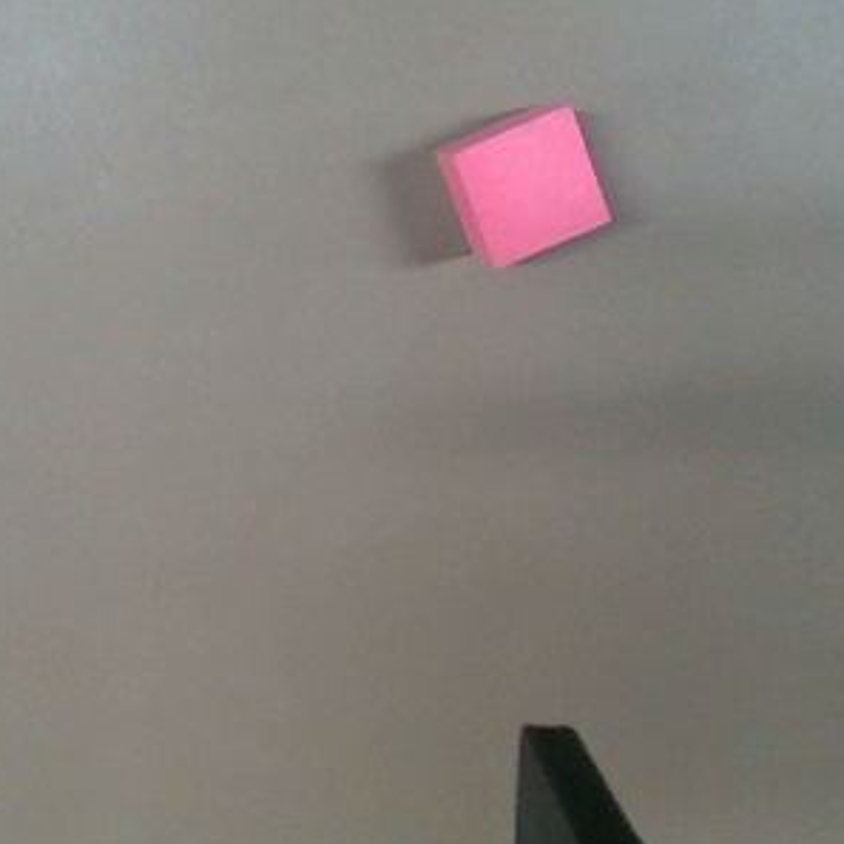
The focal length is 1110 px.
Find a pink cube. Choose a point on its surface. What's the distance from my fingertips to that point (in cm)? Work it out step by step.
Where the fingertips would meet: at (195, 786), depth ~ 16.4 cm
Pink cube: at (524, 186), depth ~ 51.9 cm
Forward = object depth - fingertip depth = 51.9 - 16.4 = 35.5 cm
Right of the fingertips ~ 13.3 cm
Down from the fingertips ~ -14.9 cm
Straight-line distance = sqrt(forward**2 + right**2 + down**2) = sqrt(35.5**2 + 13.3**2 + (-14.9)**2) = 40.7 cm
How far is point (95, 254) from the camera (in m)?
0.589
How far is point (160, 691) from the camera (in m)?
0.646
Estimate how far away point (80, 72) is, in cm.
56.8
